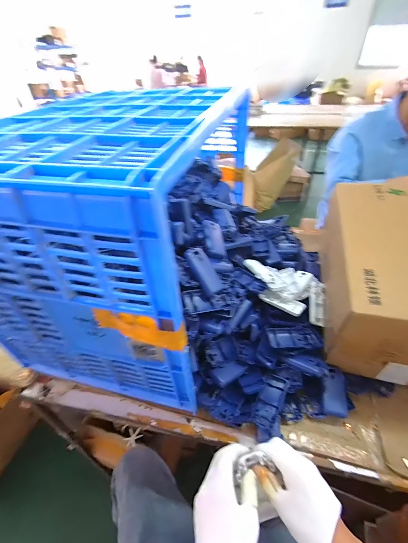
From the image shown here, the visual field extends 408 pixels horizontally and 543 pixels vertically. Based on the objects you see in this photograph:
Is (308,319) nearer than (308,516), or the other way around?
(308,516)

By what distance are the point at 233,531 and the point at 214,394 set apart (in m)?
0.203

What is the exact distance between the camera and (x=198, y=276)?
466mm

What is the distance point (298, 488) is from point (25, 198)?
457 millimetres

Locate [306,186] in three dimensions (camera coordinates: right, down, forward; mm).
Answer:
(851, -708, 2102)

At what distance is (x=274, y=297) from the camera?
565mm

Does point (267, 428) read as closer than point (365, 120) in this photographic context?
Yes

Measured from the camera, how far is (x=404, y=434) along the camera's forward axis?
45.3 centimetres

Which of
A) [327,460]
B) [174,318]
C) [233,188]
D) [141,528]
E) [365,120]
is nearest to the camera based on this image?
[174,318]

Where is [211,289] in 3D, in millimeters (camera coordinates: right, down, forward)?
(13, 33, 465)

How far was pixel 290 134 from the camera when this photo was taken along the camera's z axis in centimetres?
246.2

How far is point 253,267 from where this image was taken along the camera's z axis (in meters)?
0.603

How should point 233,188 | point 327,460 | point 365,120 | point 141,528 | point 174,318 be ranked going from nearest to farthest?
point 174,318
point 327,460
point 141,528
point 233,188
point 365,120

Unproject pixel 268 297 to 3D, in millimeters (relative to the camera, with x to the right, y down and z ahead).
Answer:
(145, 58, 570)

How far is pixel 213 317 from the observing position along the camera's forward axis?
45.1 centimetres

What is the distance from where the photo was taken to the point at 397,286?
0.489 m

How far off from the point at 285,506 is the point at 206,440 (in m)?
0.194

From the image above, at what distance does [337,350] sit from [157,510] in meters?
0.491

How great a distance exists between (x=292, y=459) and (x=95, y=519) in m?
0.986

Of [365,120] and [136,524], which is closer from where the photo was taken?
[136,524]

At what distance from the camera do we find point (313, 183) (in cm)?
203.8

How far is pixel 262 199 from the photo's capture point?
223.1cm

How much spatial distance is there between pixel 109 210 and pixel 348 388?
544mm
